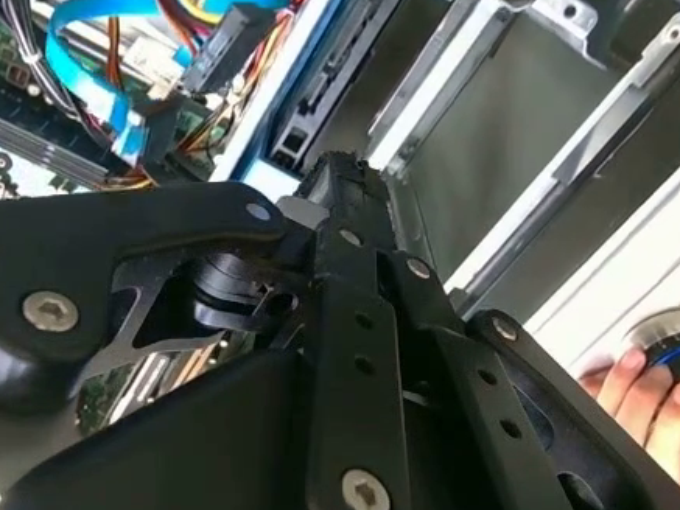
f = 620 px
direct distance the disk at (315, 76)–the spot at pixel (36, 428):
13 centimeters
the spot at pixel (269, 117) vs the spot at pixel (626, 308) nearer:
the spot at pixel (269, 117)
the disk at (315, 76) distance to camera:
17 centimeters
